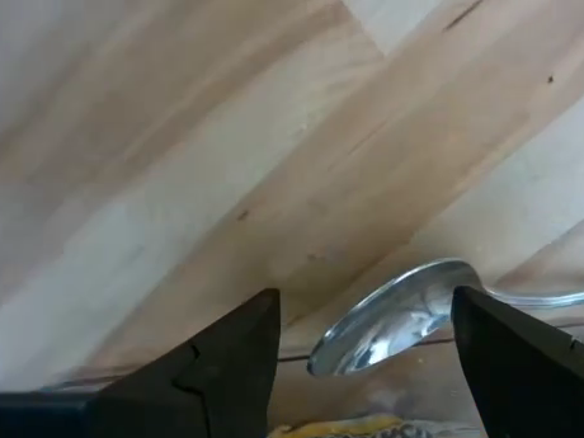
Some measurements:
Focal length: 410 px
To get my fingers lined up with the spoon, which way and how far do I move sideways? (in metres) Answer: 0.01 to the right
Depth reading at the spoon? (in metres) Leave out the unit. Answer: 0.12
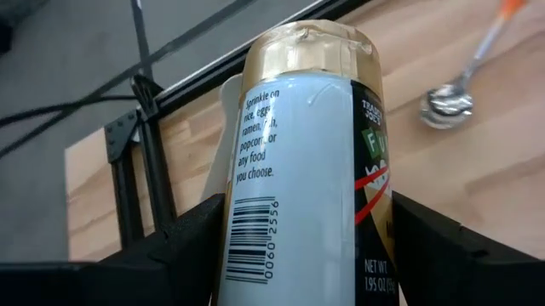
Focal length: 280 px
Depth reading at the yellow lid? (in metres) Leave out the unit. Answer: 0.09
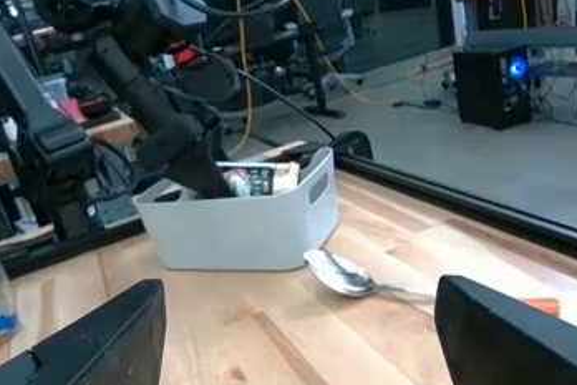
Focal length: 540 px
Depth reading at the white bin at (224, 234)? (in metres) Leave out the unit. Answer: 0.52
